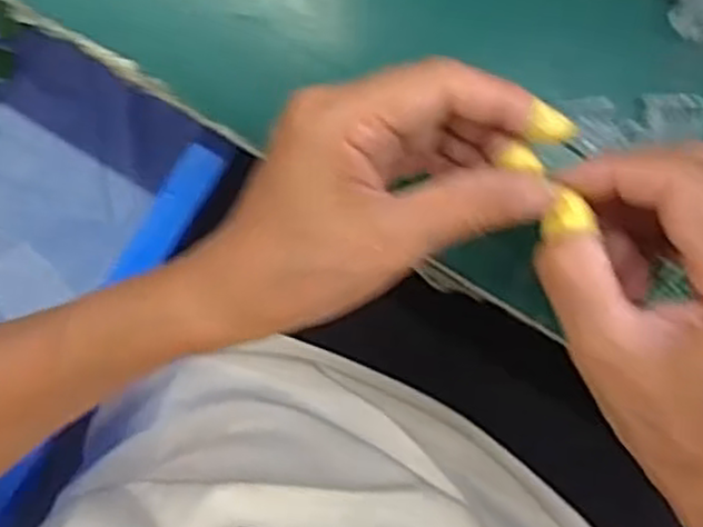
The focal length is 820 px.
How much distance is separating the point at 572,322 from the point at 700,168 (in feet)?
0.200

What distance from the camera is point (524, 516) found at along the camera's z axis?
468 mm

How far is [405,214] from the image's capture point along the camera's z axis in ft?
0.888

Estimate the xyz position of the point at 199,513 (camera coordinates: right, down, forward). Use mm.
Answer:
(-72, 117, 387)

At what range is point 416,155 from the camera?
304 millimetres

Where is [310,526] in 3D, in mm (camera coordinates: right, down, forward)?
(-20, 124, 395)

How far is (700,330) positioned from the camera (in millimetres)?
255

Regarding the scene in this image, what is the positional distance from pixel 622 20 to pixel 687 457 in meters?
0.195

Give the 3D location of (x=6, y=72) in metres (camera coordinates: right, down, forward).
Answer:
(-0.319, -0.176, 0.724)

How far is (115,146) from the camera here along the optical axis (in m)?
0.743

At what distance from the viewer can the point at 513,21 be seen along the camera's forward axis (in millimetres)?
373

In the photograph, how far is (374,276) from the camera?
27.1cm

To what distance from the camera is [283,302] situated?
268mm

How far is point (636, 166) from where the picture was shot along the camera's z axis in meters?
0.262
